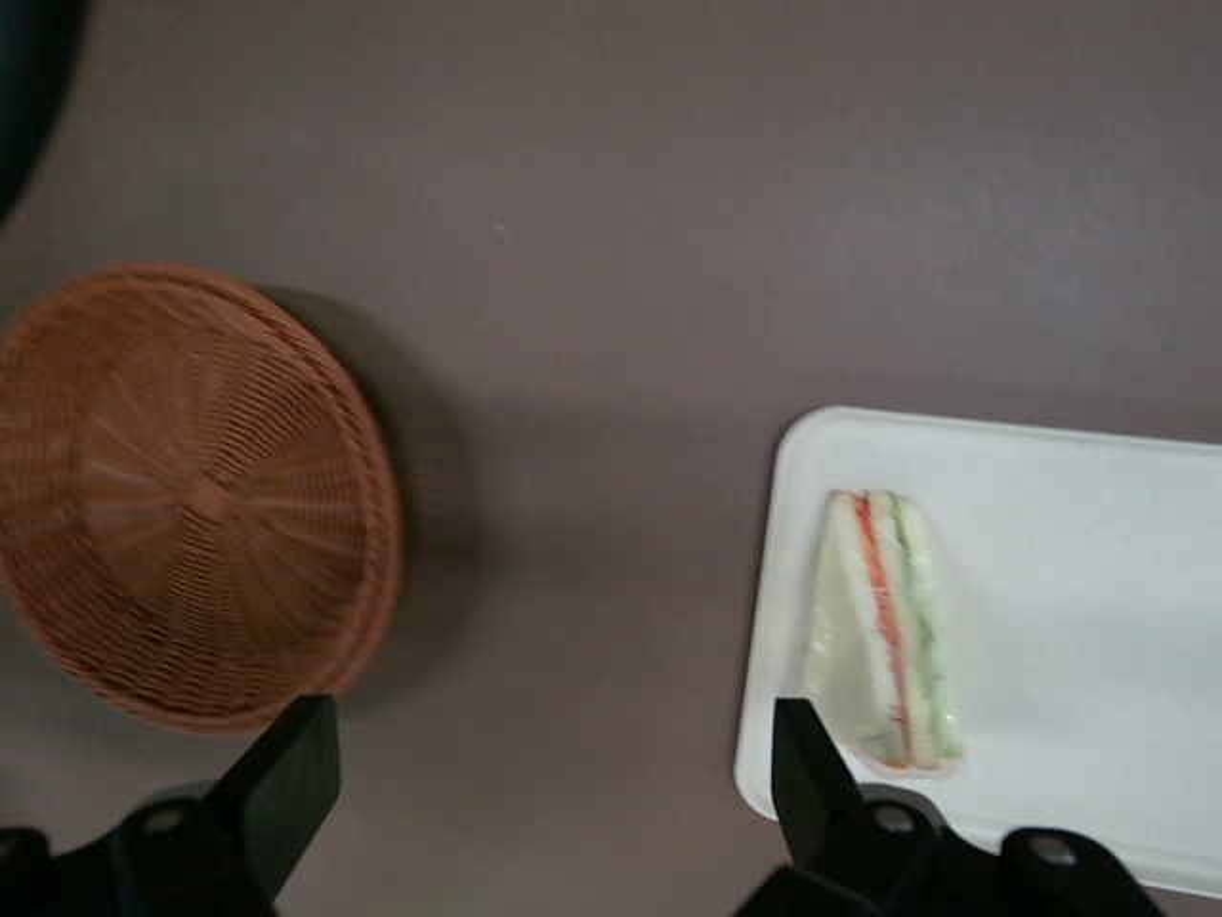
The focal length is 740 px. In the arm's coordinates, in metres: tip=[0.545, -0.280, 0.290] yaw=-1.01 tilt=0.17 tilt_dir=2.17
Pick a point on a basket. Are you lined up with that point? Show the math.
Basket: pixel (201, 526)
Going straight down, the gripper lands at: (675, 473)
Gap right in the picture ≈ -0.313 m
Gap up in the picture ≈ -0.040 m
Picture right, in the arm's axes = (cos(yaw), sin(yaw)) = (cos(-1.01), sin(-1.01)) = (0.532, -0.847)
Picture up, in the arm's axes = (-sin(yaw), cos(yaw)) = (0.847, 0.532)
Move = gap right * picture right + gap up * picture up = -0.313 * (0.532, -0.847) + (-0.040) * (0.847, 0.532) = (-0.200, 0.244) m
Goal = tip + move = (0.545, -0.280) + (-0.200, 0.244) = (0.345, -0.036) m
Length of the move = sqrt((-0.200)^2 + 0.244^2) = 0.315 m
Lined up (within 0.02 m)? 0.315 >= 0.02, so no
